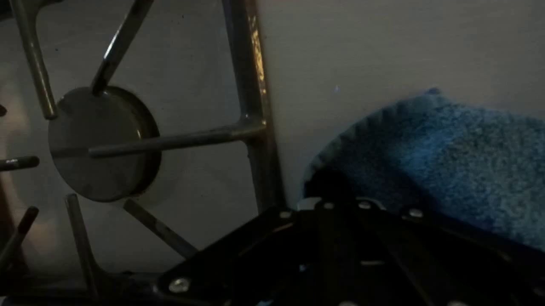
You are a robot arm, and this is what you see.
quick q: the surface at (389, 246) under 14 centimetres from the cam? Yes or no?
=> yes
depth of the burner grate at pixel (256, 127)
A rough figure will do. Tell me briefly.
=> 18 centimetres or so.
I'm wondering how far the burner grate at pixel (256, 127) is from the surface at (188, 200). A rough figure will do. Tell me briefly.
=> roughly 8 centimetres
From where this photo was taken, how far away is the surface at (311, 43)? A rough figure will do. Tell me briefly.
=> Estimated at 16 centimetres.
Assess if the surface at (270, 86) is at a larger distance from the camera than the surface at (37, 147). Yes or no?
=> no
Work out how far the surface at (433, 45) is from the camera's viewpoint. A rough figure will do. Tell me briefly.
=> Around 15 centimetres.
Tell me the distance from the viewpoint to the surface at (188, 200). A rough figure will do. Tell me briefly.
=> Close to 22 centimetres.
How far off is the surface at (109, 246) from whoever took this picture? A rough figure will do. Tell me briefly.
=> About 25 centimetres.
